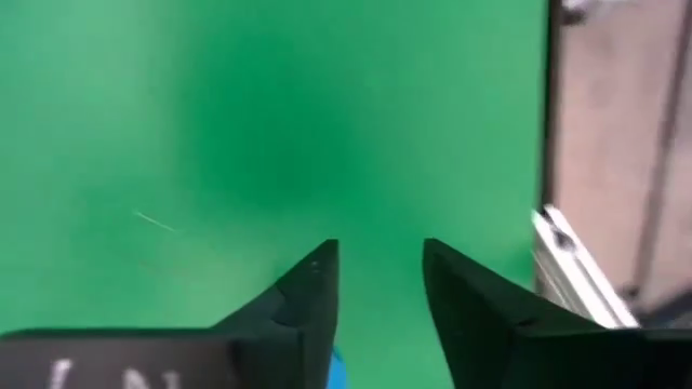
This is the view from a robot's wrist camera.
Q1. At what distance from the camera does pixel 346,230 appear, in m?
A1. 0.137

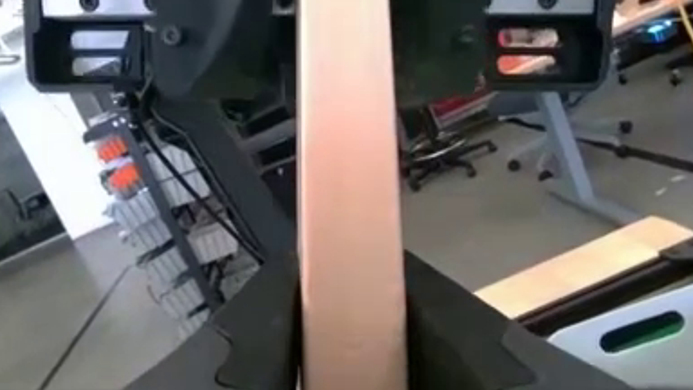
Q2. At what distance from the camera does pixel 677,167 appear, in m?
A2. 2.646

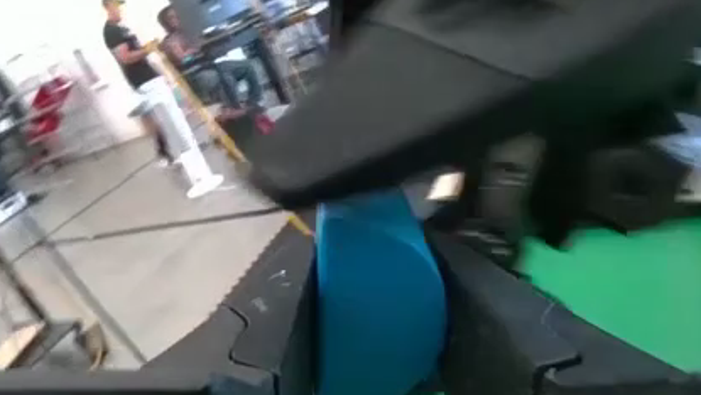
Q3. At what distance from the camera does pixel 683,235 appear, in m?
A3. 0.524

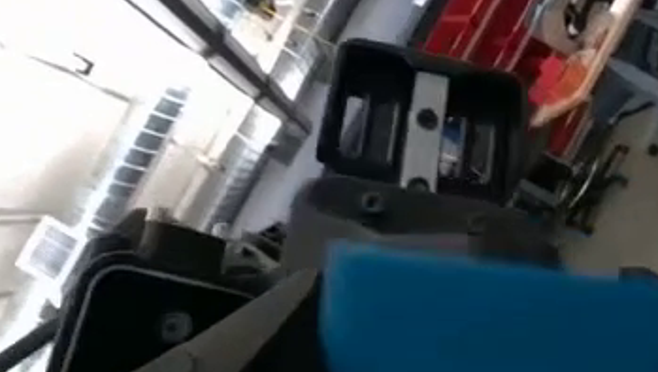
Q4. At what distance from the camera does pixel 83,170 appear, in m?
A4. 3.939

